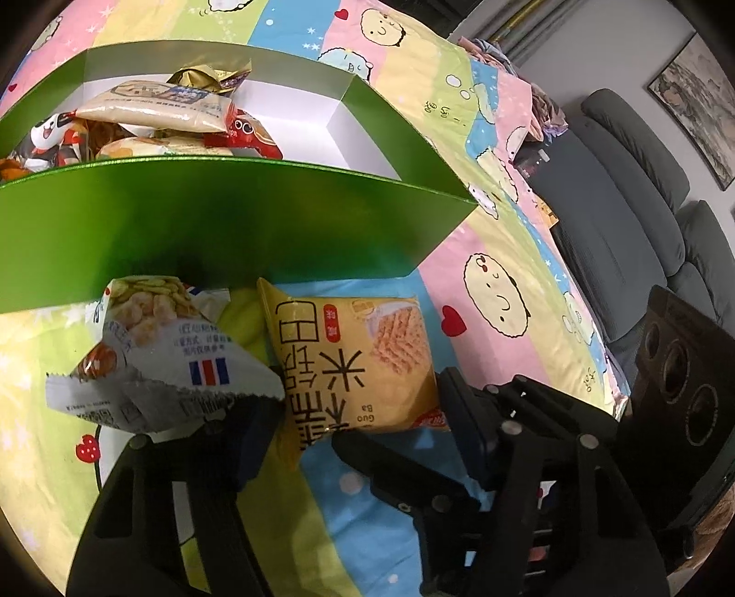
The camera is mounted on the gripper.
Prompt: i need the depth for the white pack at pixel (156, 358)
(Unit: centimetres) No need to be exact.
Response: 6 centimetres, roughly.

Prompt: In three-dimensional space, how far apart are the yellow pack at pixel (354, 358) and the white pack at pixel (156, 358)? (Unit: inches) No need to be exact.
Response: Estimated: 3 inches.

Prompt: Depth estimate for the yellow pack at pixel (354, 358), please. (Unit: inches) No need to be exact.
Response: The depth is 4 inches.

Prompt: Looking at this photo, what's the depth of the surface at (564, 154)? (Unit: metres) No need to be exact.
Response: The surface at (564, 154) sits about 0.64 metres away.

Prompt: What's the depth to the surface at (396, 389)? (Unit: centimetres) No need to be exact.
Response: Approximately 11 centimetres.

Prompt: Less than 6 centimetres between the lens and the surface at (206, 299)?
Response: no

